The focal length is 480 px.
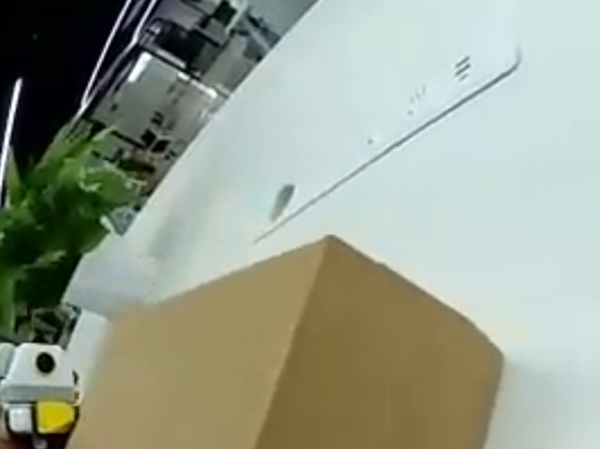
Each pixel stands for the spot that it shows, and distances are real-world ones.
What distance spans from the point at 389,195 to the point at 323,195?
9.2cm

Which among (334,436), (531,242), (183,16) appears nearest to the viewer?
(334,436)

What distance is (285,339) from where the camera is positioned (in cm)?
10.8

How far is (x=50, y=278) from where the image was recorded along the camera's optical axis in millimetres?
664

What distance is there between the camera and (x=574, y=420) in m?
0.131

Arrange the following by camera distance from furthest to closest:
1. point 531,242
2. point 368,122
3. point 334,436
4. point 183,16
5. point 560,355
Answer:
1. point 183,16
2. point 368,122
3. point 531,242
4. point 560,355
5. point 334,436

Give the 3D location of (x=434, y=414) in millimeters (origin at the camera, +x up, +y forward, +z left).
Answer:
(-53, 125, -40)

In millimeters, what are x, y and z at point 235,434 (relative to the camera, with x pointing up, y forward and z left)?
(-49, 102, 15)

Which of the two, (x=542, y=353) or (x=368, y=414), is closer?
(x=368, y=414)

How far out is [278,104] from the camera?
656 mm

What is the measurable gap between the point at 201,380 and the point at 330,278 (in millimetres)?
53

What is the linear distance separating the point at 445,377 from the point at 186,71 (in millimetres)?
5163

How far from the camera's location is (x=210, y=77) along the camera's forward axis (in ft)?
15.580

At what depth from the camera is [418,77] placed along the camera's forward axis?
0.351m

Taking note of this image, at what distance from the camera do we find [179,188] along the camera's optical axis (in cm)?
102.0

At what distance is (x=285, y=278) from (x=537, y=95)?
189 millimetres

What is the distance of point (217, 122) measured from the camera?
100.0 centimetres

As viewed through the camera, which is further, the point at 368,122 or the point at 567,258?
the point at 368,122

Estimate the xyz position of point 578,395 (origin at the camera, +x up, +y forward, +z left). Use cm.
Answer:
(-5.3, 13.5, -9.8)

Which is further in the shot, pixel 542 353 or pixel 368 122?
pixel 368 122

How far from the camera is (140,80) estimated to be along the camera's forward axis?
15.530 ft

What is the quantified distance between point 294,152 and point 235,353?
15.34 inches

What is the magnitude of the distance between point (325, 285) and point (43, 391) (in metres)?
0.386
